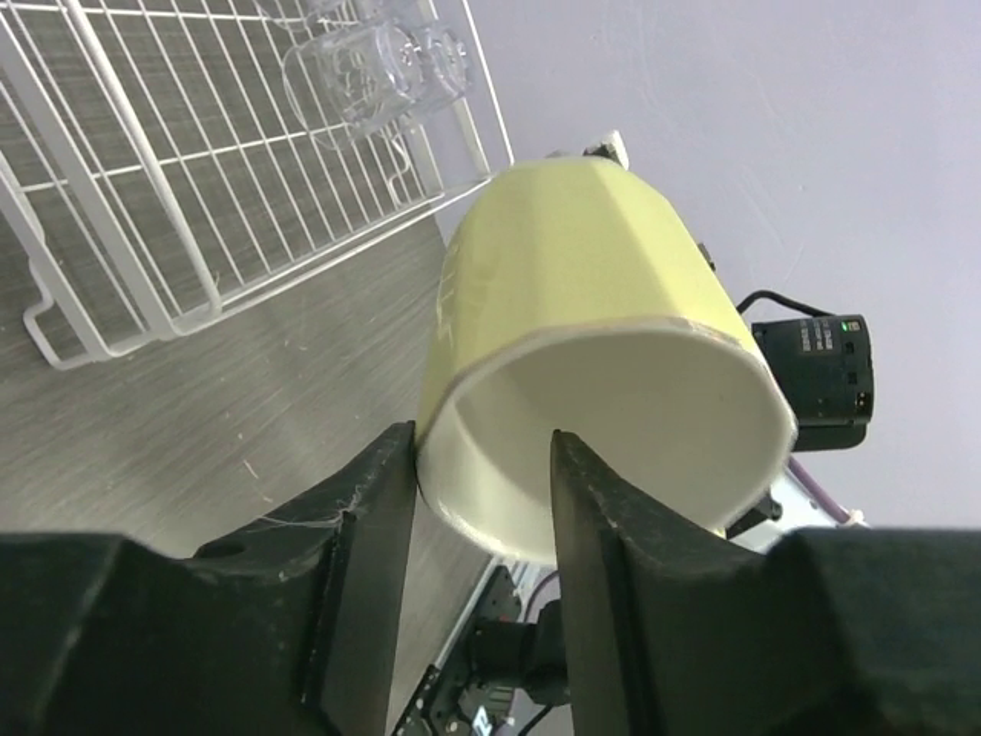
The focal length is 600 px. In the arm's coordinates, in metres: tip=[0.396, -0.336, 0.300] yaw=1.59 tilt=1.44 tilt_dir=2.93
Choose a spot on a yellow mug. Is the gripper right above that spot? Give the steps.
Yellow mug: pixel (587, 321)
Spot straight below the gripper: (454, 443)
Offset right in the image ≈ -0.024 m (measured in the arm's xy plane; from this camera angle, the point appears right of the landing spot)
Offset up in the image ≈ 0.011 m
Image right, in the arm's axes = (cos(yaw), sin(yaw)) = (cos(1.59), sin(1.59)) = (-0.019, 1.000)
Image up, in the arm's axes = (-sin(yaw), cos(yaw)) = (-1.000, -0.019)
Move = offset right × image right + offset up × image up = -0.024 × (-0.019, 1.000) + 0.011 × (-1.000, -0.019) = (-0.011, -0.024) m
New position = tip + move = (0.396, -0.336) + (-0.011, -0.024) = (0.385, -0.360) m
Length of the move = √((-0.011)² + (-0.024)²) = 0.026 m
Lined up (within 0.02 m)? 0.026 ≥ 0.02, so no
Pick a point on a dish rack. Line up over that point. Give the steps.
Dish rack: pixel (169, 192)
Spot straight below the gripper: (454, 443)
Offset right in the image ≈ -0.024 m
Offset up in the image ≈ 0.118 m
Image right, in the arm's axes = (cos(yaw), sin(yaw)) = (cos(1.59), sin(1.59)) = (-0.019, 1.000)
Image up, in the arm's axes = (-sin(yaw), cos(yaw)) = (-1.000, -0.019)
Move = offset right × image right + offset up × image up = -0.024 × (-0.019, 1.000) + 0.118 × (-1.000, -0.019) = (-0.118, -0.026) m
New position = tip + move = (0.396, -0.336) + (-0.118, -0.026) = (0.278, -0.362) m
Length of the move = √((-0.118)² + (-0.026)²) = 0.121 m
Lined up to begin with (within 0.02 m)? 0.121 ≥ 0.02, so no
